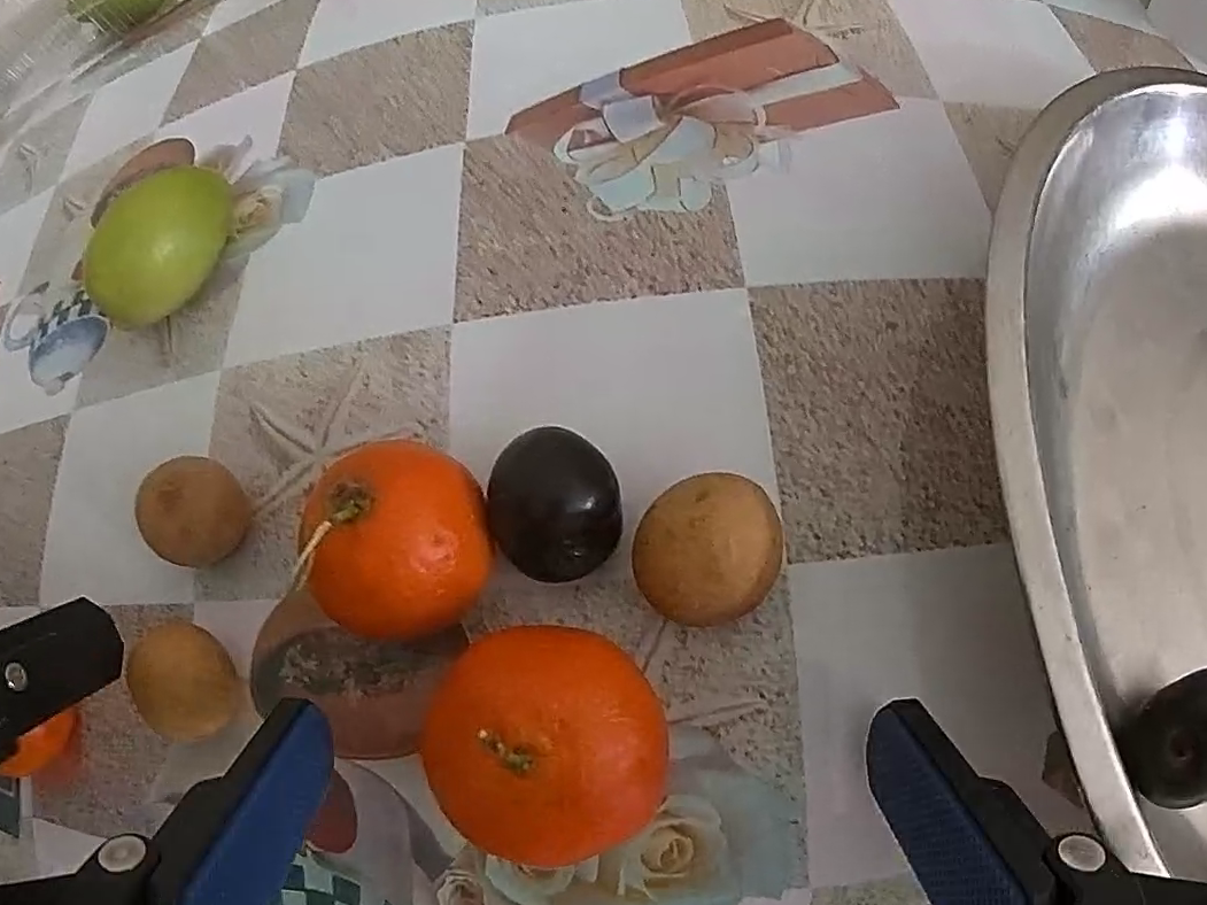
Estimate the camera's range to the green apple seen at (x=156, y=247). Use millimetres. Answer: about 149mm
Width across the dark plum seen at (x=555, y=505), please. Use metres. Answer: about 0.023m
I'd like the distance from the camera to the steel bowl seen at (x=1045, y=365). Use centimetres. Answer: about 11.5cm
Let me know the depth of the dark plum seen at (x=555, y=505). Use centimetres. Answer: about 11.7cm
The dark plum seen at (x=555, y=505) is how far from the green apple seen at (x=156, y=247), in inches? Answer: about 5.2in
